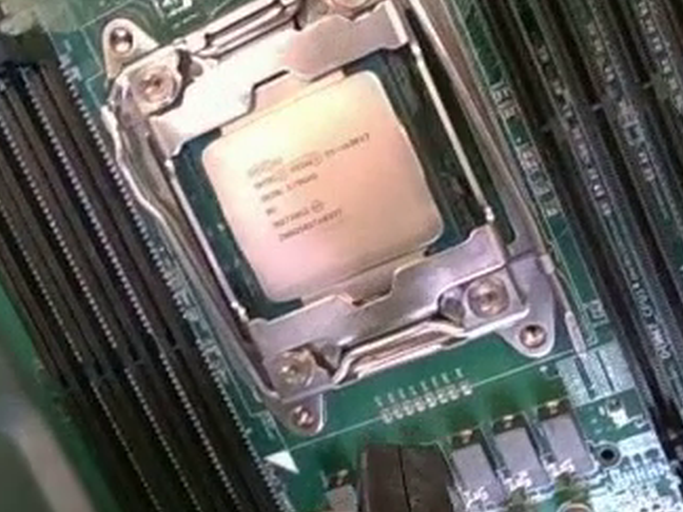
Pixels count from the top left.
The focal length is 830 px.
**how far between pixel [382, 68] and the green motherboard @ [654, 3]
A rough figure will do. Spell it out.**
two inches

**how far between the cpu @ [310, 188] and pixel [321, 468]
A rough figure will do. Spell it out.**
three inches

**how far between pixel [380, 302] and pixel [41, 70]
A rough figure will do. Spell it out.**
four inches

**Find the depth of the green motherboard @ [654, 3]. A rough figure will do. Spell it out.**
six inches

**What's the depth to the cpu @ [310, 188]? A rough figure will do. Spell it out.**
seven inches

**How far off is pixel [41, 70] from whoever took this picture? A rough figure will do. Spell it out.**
seven inches

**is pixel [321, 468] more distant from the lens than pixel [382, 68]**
yes

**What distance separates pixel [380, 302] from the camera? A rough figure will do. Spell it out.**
seven inches

